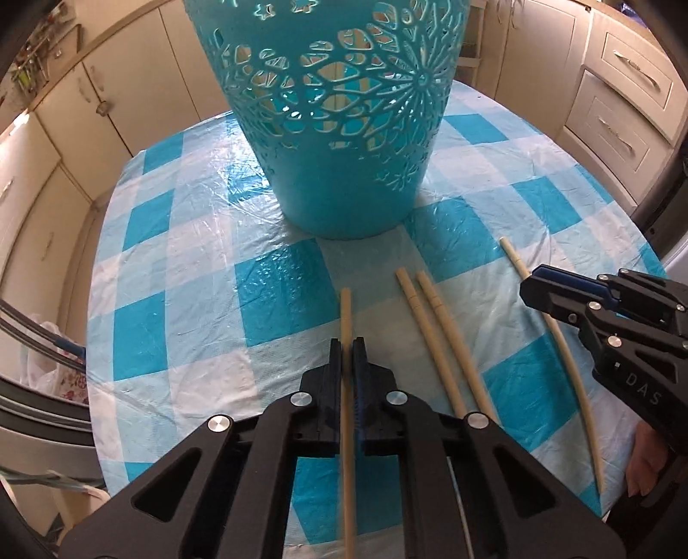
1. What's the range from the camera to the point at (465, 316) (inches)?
Around 5.2 in.
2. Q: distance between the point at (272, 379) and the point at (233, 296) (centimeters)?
That's roughly 5.6 cm.
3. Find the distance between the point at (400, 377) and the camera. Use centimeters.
About 12.1 cm.
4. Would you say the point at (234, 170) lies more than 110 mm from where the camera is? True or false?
true
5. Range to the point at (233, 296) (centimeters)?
I'd say 14.9 cm.
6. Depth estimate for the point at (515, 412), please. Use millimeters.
The camera is 104 mm from the point at (515, 412).
